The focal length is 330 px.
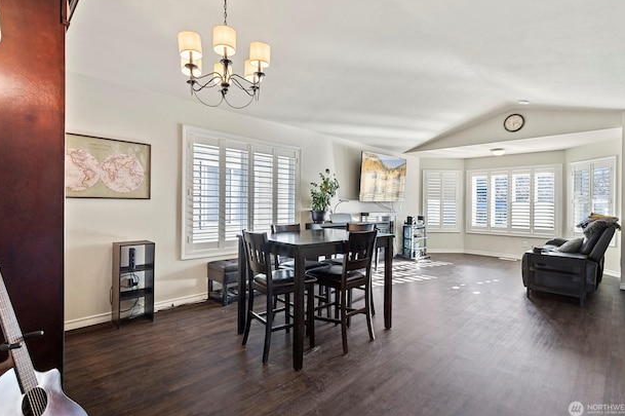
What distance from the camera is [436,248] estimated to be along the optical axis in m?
8.38

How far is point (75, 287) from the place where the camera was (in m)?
3.22

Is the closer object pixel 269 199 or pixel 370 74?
pixel 370 74

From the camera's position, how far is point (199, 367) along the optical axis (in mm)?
2473

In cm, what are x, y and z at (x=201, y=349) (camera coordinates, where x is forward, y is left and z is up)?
(277, 94, -120)

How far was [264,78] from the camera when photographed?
149 inches

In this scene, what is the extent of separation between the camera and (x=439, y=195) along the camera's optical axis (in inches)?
331

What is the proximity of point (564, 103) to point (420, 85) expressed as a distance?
2574mm

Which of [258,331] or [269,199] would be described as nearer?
[258,331]

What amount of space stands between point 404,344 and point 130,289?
110 inches

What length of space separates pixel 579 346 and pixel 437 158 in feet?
20.2

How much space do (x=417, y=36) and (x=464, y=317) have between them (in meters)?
2.97

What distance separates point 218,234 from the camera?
4.36 m

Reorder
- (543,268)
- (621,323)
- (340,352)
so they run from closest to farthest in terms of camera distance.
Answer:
(340,352) → (621,323) → (543,268)

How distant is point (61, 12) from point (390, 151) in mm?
6586

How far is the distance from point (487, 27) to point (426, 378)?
10.2 feet

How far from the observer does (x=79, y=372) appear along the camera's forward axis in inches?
93.6

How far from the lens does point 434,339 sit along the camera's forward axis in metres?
2.98

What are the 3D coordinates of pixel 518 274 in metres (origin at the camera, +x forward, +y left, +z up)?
(5.74, -3.65, -1.18)

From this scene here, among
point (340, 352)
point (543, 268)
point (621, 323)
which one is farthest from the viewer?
point (543, 268)

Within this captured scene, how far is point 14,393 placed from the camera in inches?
52.4

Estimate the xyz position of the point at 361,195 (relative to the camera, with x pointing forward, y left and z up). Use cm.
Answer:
(645, -98, 24)

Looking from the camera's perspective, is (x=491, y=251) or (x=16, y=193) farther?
(x=491, y=251)
